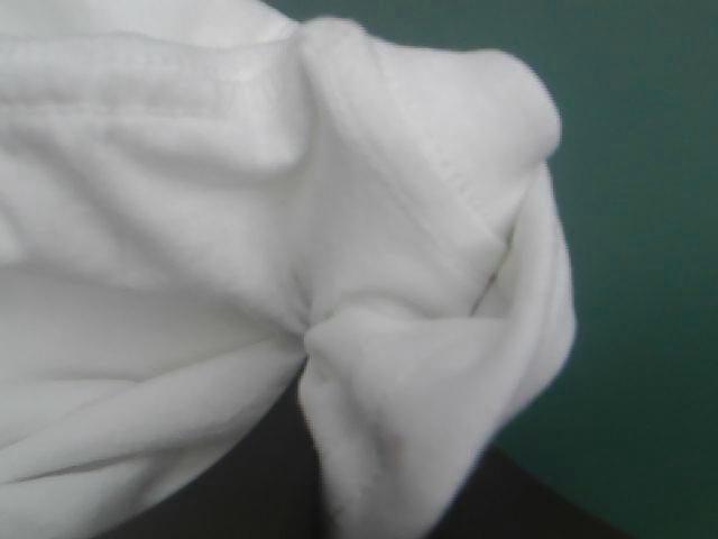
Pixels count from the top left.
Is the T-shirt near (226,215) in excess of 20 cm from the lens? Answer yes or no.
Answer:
No.
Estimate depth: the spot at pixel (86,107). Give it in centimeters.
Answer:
About 11.9 cm from the camera.
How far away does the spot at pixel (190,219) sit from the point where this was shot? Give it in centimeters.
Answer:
12.0 cm or so.
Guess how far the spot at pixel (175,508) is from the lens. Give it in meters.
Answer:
It's about 0.064 m away.
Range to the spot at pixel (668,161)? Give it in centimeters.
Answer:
Maybe 16.2 cm.
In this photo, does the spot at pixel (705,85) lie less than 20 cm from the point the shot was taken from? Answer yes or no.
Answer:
Yes.
